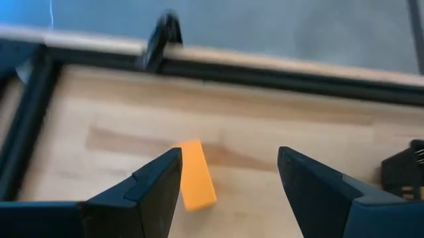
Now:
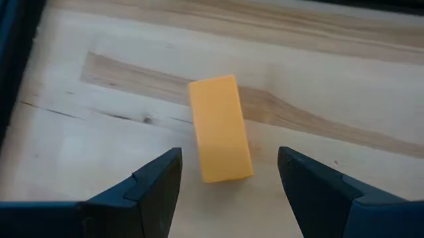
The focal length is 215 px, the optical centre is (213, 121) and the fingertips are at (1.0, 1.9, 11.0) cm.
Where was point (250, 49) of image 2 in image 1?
[207, 119]
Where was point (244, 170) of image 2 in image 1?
[211, 198]
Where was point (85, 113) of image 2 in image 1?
[89, 172]
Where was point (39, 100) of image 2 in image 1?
[48, 166]
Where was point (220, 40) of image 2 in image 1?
[186, 114]
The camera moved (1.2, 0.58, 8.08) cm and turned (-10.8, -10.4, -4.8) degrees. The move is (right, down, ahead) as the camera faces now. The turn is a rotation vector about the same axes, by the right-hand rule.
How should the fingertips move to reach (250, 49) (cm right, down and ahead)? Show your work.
Match in image 1: (207, 119)
Lens distortion: small
Corrected for the turn = (207, 119) rotated by (10.8, 10.4, 4.8) degrees = (249, 79)
Shift in y = 79 - 49 = 30 px
Pixels from centre = 79 - 121 = -42 px
Depth = (focal length * move down - pixels from centre * move ahead) / shift = (215 * 0.58 - (-42) * 8.08) / 30 = (124.7 - (-339.36)) / 30 = 464.06 / 30 = 15.5 cm
Right of the camera = (x - centre x) * depth / focal length = (250 - 213) * 15.5 / 215 = 2.7 cm
Down from the camera = (y - centre y) * depth / focal length = (49 - 121) * 15.5 / 215 = -5.2 cm
Offset = (right, down, depth) - fingertips = (2.7, -5.2, 15.5) - (1.0, 1.9, 11.0) = (1.7, -7.1, 4.5) cm
Between the fingers? no
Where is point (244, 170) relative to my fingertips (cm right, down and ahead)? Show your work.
Match in image 1: (211, 198)
Lens distortion: small
Corrected for the turn = (211, 198) rotated by (10.8, 10.4, 4.8) degrees = (245, 156)
Shift in y = 156 - 170 = -14 px
Pixels from centre = 156 - 121 = 35 px
Depth = (focal length * move down - pixels from centre * move ahead) / shift = (215 * 0.58 - 35 * 8.08) / (-14) = (124.7 - 282.8) / (-14) = -158.1 / (-14) = 11.3 cm
Right of the camera = (x - centre x) * depth / focal length = (244 - 213) * 11.3 / 215 = 1.6 cm
Down from the camera = (y - centre y) * depth / focal length = (170 - 121) * 11.3 / 215 = 2.6 cm
Offset = (right, down, depth) - fingertips = (1.6, 2.6, 11.3) - (1.0, 1.9, 11.0) = (0.6, 0.7, 0.3) cm
Between the fingers? yes
